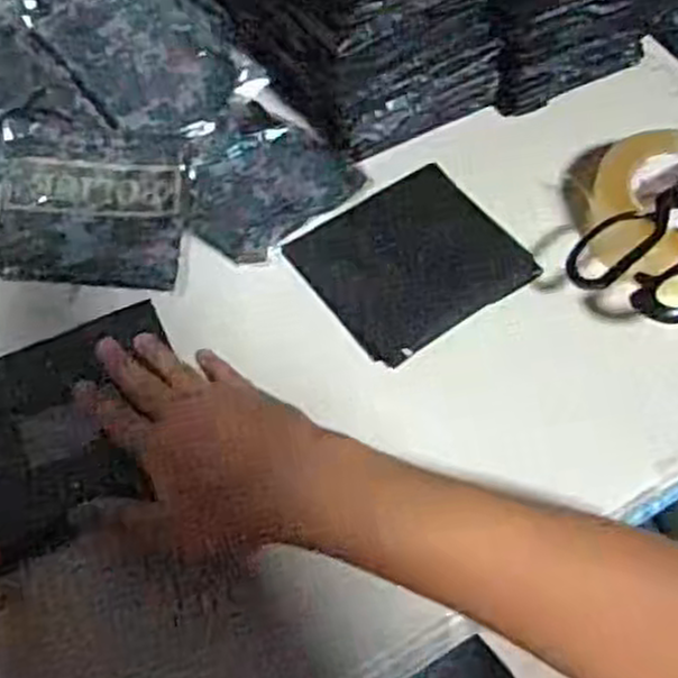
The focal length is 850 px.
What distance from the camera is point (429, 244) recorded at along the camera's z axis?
609 mm

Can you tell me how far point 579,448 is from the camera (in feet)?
1.87

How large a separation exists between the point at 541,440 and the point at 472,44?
0.29 metres

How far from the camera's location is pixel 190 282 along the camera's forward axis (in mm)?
604

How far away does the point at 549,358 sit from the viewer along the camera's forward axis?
23.06 inches

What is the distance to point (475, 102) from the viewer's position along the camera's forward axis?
67.0 cm

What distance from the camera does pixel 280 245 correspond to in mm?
615

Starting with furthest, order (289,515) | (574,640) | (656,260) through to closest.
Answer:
(656,260) > (289,515) > (574,640)

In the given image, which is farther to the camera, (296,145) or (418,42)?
(296,145)

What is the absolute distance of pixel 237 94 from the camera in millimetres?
662

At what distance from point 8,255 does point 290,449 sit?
27.9cm

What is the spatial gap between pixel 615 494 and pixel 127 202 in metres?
0.39

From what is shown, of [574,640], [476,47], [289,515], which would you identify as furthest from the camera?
[476,47]

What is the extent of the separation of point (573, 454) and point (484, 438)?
61 millimetres

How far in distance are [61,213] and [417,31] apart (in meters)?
0.28

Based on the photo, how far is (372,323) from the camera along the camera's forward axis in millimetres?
583

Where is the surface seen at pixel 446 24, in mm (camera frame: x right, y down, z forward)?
(77, -223, 584)

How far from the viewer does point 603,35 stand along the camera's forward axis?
0.65 meters

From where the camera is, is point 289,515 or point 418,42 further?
point 418,42

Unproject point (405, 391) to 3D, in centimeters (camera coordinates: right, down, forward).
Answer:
(4.8, 3.6, 60.1)

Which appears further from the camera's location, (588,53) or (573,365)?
(588,53)

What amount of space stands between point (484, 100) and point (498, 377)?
0.767 feet

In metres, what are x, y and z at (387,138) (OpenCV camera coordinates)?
(0.039, -0.154, 0.645)
